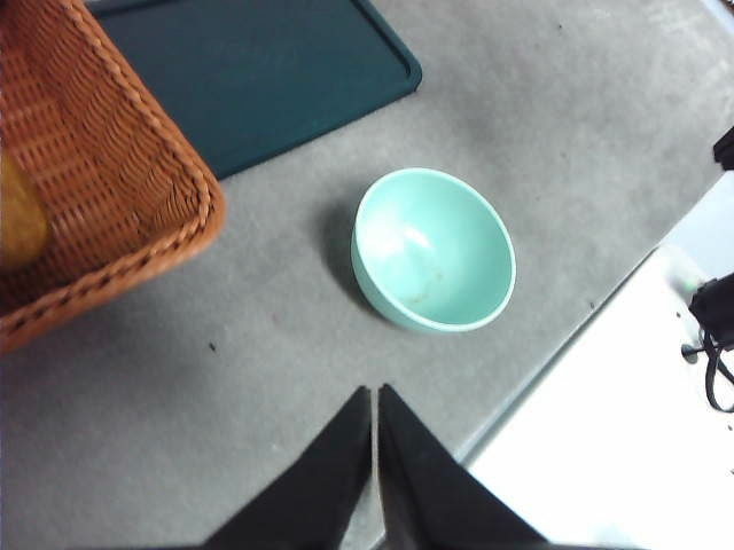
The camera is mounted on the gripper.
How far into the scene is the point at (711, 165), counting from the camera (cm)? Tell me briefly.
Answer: The distance from the camera to the point at (711, 165) is 62.8 centimeters.
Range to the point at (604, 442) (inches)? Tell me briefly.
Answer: Relative to the camera, the point at (604, 442) sits at a depth of 15.9 inches.
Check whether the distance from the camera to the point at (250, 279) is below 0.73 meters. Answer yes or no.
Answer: yes
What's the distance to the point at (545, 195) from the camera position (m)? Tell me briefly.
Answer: The camera sees the point at (545, 195) at a depth of 0.494 meters.
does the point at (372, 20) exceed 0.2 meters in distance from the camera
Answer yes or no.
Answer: yes
